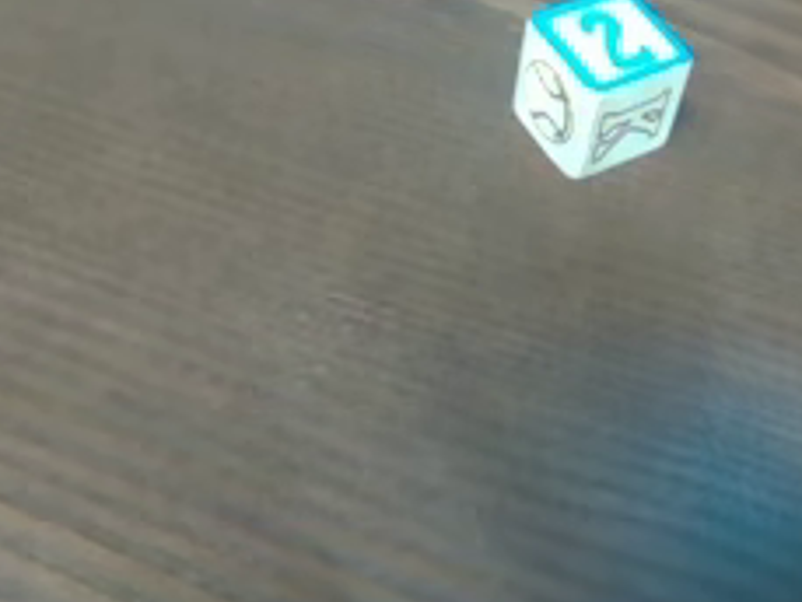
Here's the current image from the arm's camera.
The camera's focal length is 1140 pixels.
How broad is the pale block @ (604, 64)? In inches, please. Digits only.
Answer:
1.6
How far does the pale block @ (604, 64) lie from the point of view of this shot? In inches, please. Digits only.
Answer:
10.2
